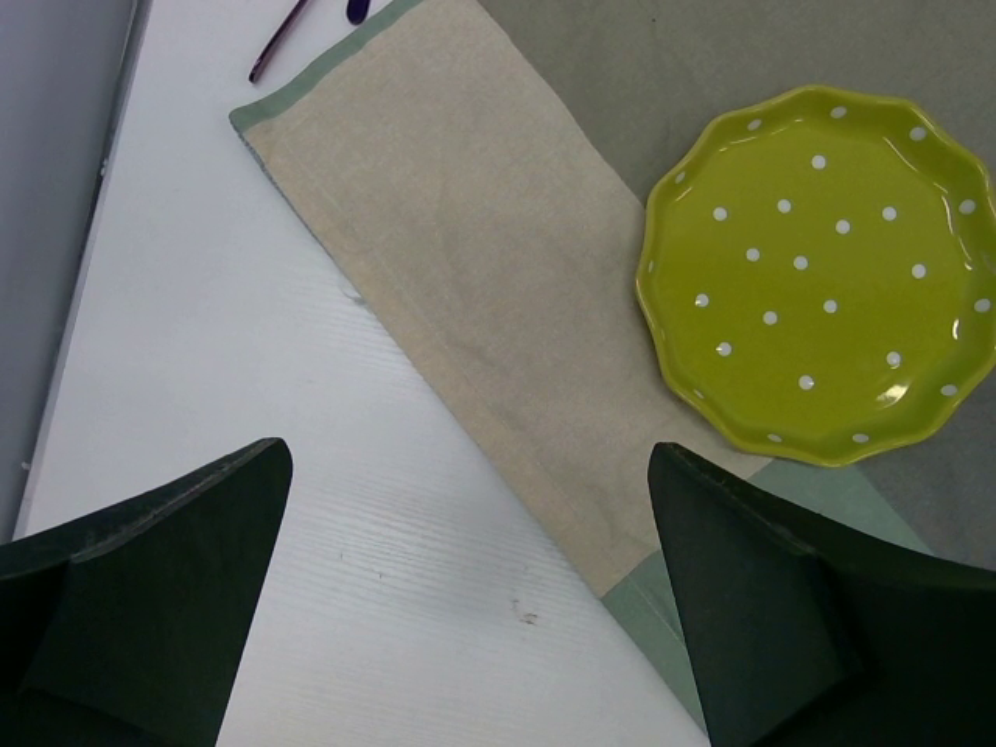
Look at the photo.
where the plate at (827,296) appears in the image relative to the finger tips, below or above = Above.
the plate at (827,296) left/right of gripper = Right.
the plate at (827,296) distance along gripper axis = 0.162 meters.
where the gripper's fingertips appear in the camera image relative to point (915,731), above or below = Above.
